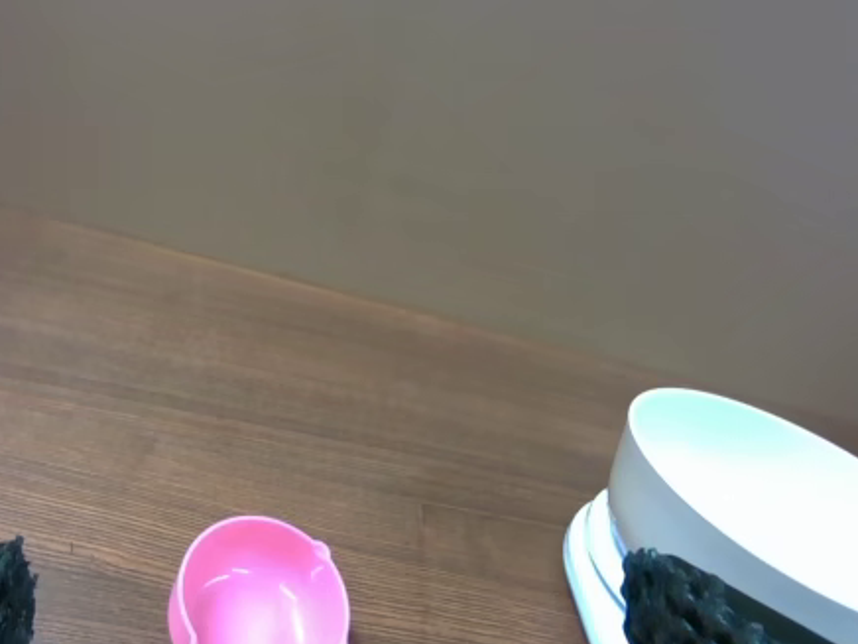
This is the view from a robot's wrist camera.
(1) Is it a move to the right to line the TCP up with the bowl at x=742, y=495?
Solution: yes
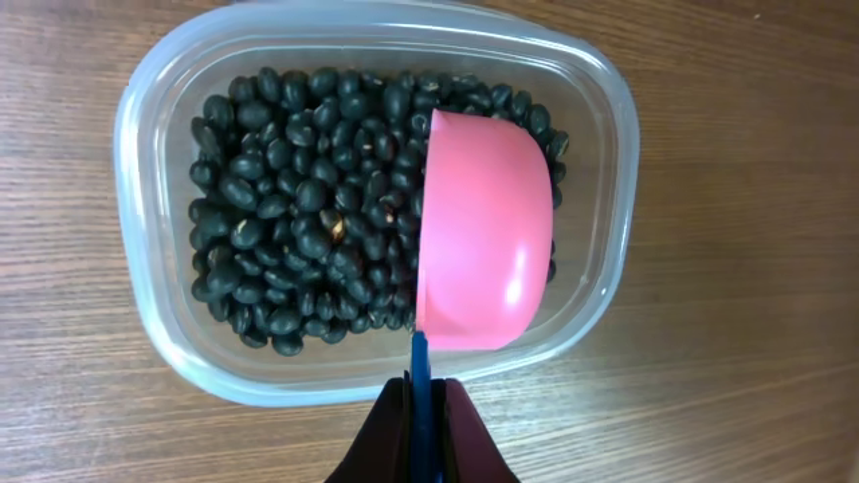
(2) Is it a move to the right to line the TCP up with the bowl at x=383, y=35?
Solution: no
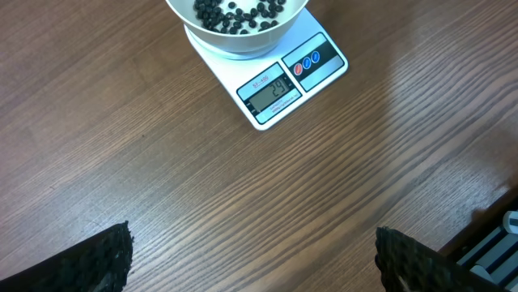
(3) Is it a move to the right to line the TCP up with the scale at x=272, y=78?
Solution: yes
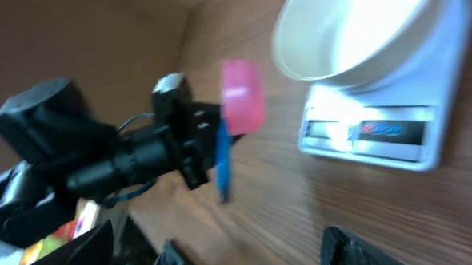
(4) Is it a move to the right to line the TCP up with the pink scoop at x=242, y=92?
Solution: yes
